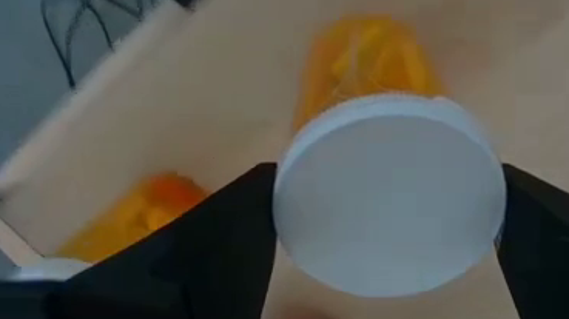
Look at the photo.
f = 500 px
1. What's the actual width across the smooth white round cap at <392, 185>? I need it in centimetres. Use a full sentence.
Measured across, the smooth white round cap at <392, 185> comes to 4.3 centimetres.
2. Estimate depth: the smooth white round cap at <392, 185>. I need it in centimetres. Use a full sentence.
Along the camera's viewing axis, the smooth white round cap at <392, 185> is 9.1 centimetres out.
